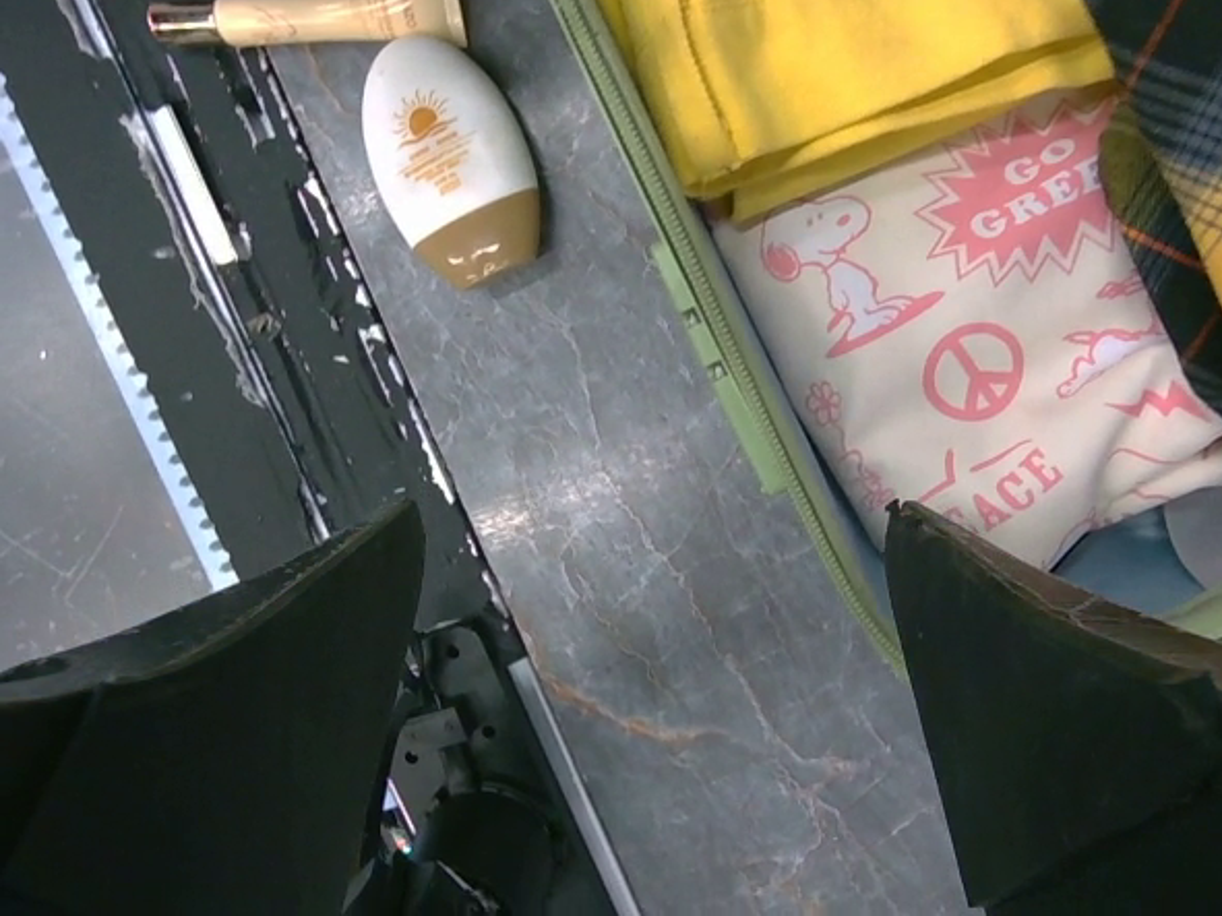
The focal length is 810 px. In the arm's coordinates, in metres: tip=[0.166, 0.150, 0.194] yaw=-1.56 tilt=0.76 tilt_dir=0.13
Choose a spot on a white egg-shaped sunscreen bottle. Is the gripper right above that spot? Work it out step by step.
White egg-shaped sunscreen bottle: pixel (443, 139)
Spot straight below the gripper: (708, 402)
Error right in the image ~ -0.100 m
Error up in the image ~ 0.102 m
Image right, in the arm's axes = (cos(yaw), sin(yaw)) = (cos(-1.56), sin(-1.56)) = (0.011, -1.000)
Image up, in the arm's axes = (-sin(yaw), cos(yaw)) = (1.000, 0.011)
Move = error right * image right + error up * image up = -0.100 * (0.011, -1.000) + 0.102 * (1.000, 0.011) = (0.101, 0.101) m
New position = tip + move = (0.166, 0.150) + (0.101, 0.101) = (0.267, 0.251) m
Length of the move = sqrt(0.101**2 + 0.101**2) = 0.143 m
Lined up (within 0.02 m)? 0.143 >= 0.02, so no
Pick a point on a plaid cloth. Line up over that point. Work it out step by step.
Plaid cloth: pixel (1206, 11)
Spot straight below the gripper: (708, 402)
Error right in the image ~ 0.114 m
Error up in the image ~ 0.102 m
Image right, in the arm's axes = (cos(yaw), sin(yaw)) = (cos(-1.56), sin(-1.56)) = (0.011, -1.000)
Image up, in the arm's axes = (-sin(yaw), cos(yaw)) = (1.000, 0.011)
Move = error right * image right + error up * image up = 0.114 * (0.011, -1.000) + 0.102 * (1.000, 0.011) = (0.103, -0.113) m
New position = tip + move = (0.166, 0.150) + (0.103, -0.113) = (0.269, 0.037) m
Length of the move = sqrt(0.103**2 + (-0.113)**2) = 0.153 m
Lined up already (within 0.02 m)? 0.153 >= 0.02, so no
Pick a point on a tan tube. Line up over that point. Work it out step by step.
Tan tube: pixel (410, 5)
Spot straight below the gripper: (708, 402)
Error right in the image ~ -0.115 m
Error up in the image ~ 0.155 m
Image right, in the arm's axes = (cos(yaw), sin(yaw)) = (cos(-1.56), sin(-1.56)) = (0.011, -1.000)
Image up, in the arm's axes = (-sin(yaw), cos(yaw)) = (1.000, 0.011)
Move = error right * image right + error up * image up = -0.115 * (0.011, -1.000) + 0.155 * (1.000, 0.011) = (0.154, 0.117) m
New position = tip + move = (0.166, 0.150) + (0.154, 0.117) = (0.320, 0.267) m
Length of the move = sqrt(0.154**2 + 0.117**2) = 0.193 m
Lined up already (within 0.02 m)? 0.193 >= 0.02, so no
